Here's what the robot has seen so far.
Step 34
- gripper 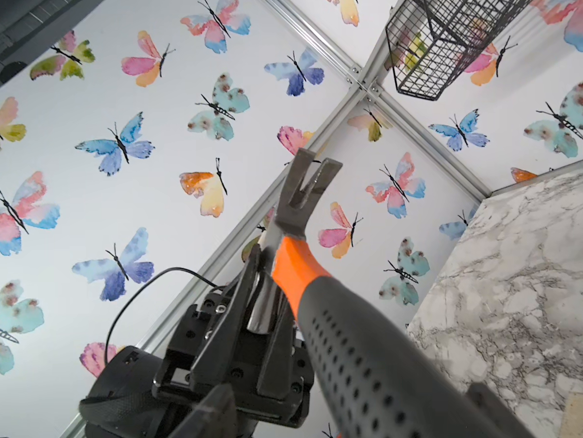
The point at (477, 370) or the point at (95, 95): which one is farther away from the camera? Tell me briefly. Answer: The point at (95, 95), by depth.
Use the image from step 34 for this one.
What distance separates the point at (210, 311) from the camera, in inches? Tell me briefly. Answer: Somewhere near 9.1 in.
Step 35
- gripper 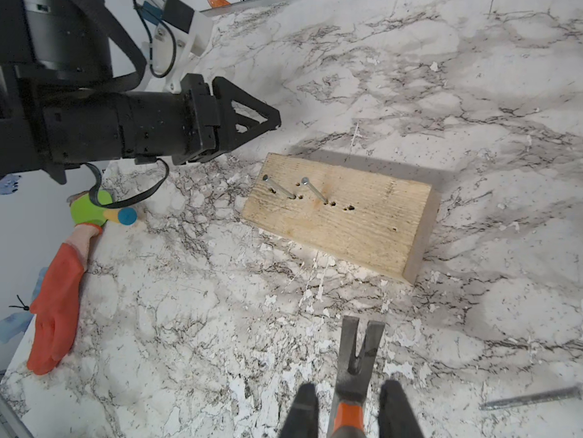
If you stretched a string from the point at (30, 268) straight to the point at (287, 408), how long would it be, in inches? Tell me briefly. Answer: Looks like 23.5 in.
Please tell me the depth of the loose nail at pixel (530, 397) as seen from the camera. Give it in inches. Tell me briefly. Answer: About 8.6 in from the camera.
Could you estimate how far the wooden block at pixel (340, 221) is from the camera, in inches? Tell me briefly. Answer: It's 12.2 in away.
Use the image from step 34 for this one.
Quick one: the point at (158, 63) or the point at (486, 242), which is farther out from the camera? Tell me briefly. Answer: I'd go with the point at (158, 63).
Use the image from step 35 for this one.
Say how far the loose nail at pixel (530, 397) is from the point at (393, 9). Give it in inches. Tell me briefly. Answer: 16.9 in
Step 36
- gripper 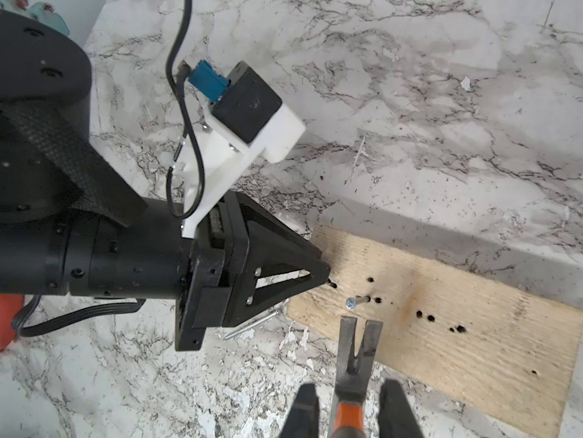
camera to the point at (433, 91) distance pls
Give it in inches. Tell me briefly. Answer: It's 11.6 in away.
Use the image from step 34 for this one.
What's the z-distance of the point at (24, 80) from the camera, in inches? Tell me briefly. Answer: Maybe 29.2 in.
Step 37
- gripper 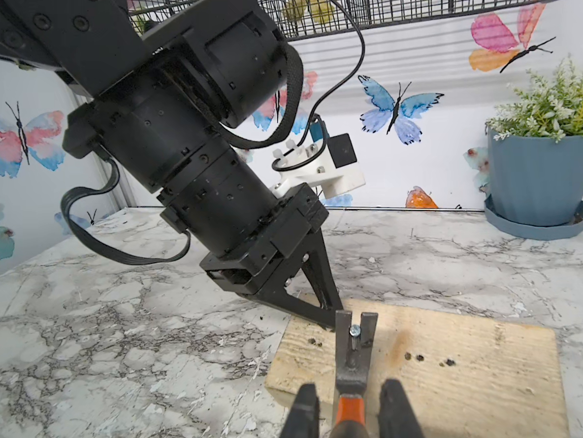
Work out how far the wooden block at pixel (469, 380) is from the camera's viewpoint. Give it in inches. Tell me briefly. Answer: I'd estimate 7.0 in.
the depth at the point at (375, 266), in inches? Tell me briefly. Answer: I'd estimate 16.4 in.
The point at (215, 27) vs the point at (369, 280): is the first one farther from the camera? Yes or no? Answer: No
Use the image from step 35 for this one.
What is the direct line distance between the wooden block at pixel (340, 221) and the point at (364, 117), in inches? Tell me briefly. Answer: Just about 5.7 in.
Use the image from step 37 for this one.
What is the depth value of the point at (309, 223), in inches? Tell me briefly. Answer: 8.6 in.
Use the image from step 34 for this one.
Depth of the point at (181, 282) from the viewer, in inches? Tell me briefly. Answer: I'd say 27.9 in.
